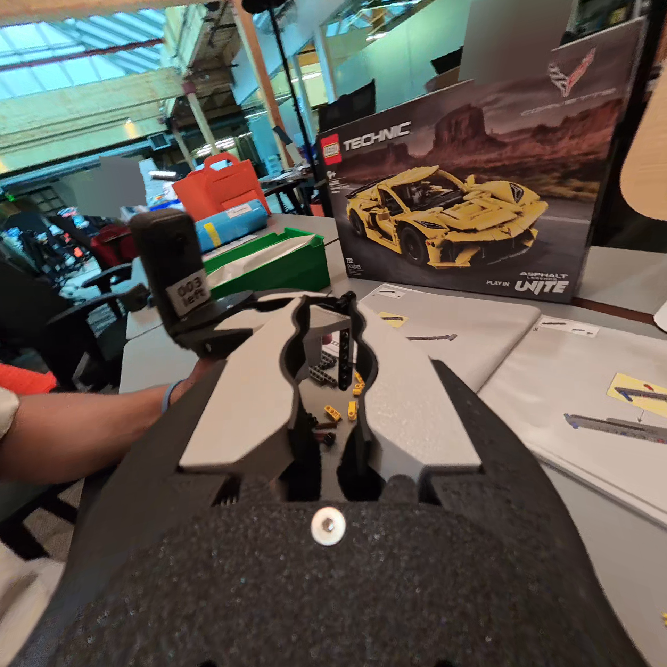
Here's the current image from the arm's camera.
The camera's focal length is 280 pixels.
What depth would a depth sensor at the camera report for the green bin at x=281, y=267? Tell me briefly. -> I'd estimate 52.5 centimeters.
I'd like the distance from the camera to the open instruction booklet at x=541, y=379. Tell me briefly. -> The camera is 28.2 centimeters from the open instruction booklet at x=541, y=379.
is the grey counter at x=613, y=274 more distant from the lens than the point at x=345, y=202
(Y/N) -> N
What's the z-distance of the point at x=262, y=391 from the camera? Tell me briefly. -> Roughly 8.2 centimeters from the viewpoint.
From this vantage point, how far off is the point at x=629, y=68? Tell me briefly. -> Its depth is about 23.7 centimeters.
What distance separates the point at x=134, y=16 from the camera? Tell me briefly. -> Close to 450.3 centimeters.
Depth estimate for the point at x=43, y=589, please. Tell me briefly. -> Its depth is about 26.1 centimeters.
